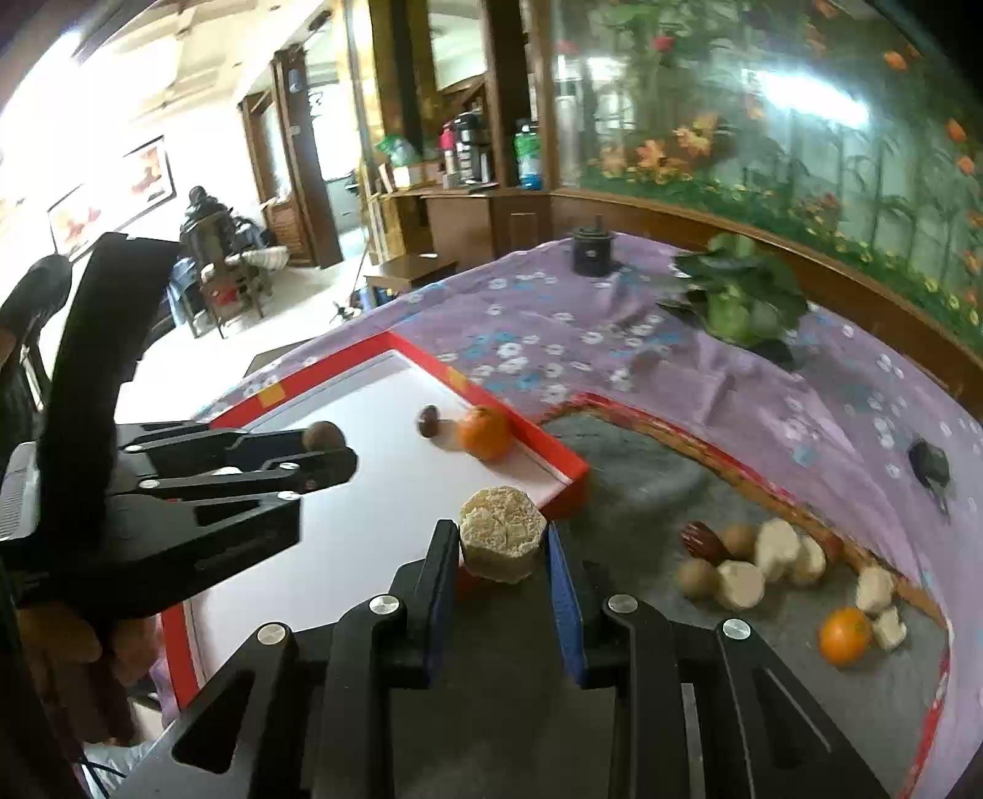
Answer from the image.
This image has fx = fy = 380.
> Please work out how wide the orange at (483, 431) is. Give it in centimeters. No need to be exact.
It's about 3 cm across.
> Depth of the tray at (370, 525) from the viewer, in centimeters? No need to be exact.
22 cm.
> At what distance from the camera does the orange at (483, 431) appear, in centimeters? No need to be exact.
The orange at (483, 431) sits about 23 cm away.
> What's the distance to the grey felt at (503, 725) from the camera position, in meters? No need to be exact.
Its depth is about 0.13 m.
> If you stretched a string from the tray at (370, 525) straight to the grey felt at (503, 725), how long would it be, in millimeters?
Somewhere around 136 mm.
